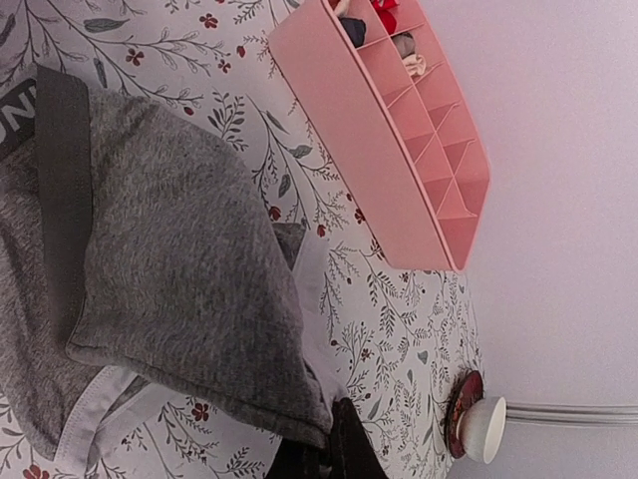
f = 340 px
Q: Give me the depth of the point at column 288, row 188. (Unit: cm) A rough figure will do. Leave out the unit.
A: 28
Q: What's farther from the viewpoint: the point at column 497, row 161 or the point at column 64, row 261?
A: point at column 497, row 161
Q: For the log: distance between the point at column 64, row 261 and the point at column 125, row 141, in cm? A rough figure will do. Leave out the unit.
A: 7
